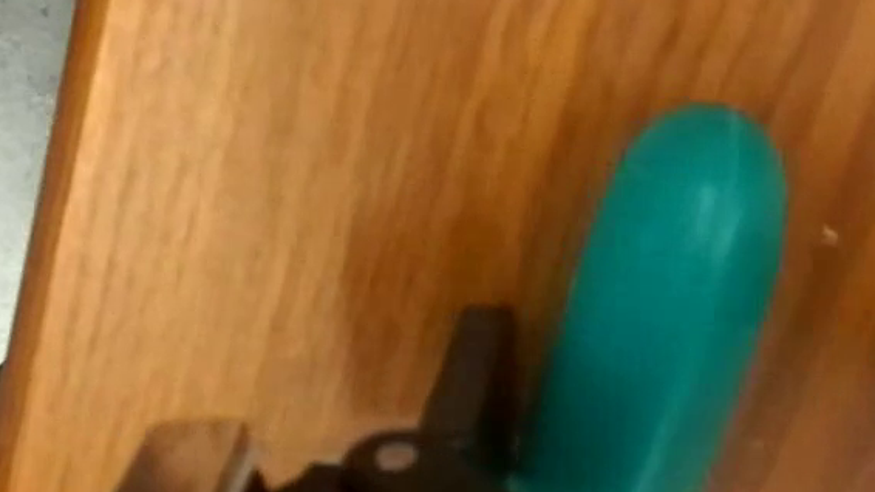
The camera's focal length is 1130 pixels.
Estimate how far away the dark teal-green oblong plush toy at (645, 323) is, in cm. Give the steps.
True size ≈ 2.6 cm
Opposite edges: (566, 297), (752, 359)
Apparent size = √((752 − 566)² + (359 − 297)²) = 196 px
Distance from the camera = focal length × true size / apparent size = 1130 × 2.6 / 196 = 15.0 cm
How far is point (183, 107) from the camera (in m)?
0.153
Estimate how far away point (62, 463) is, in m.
0.166
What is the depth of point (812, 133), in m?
0.158
